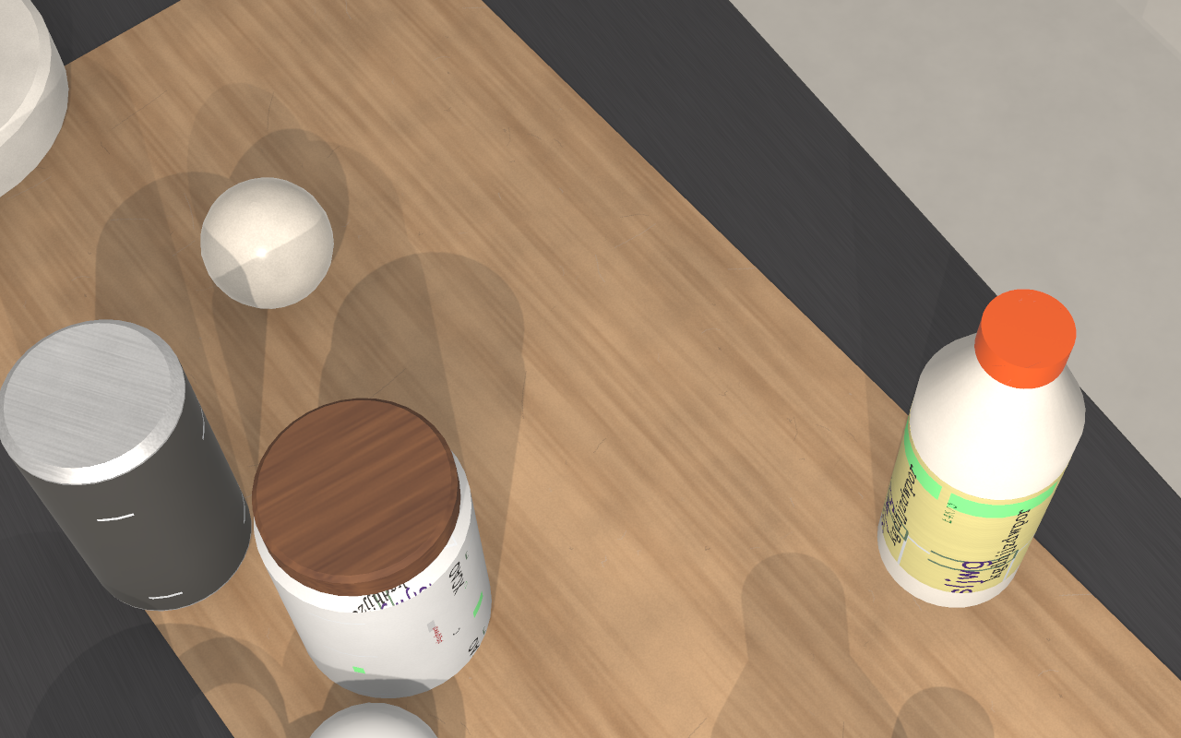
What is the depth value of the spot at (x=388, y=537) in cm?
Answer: Its depth is about 56.0 cm.
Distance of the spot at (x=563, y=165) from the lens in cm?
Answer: The depth is 77.8 cm.
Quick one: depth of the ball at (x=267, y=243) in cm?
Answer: Estimated at 69.8 cm.
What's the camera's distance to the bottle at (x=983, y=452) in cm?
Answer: It's 56.0 cm away.
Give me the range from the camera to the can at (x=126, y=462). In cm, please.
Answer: Its depth is about 57.0 cm.
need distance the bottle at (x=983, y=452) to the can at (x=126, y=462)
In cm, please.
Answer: roughly 29.0 cm
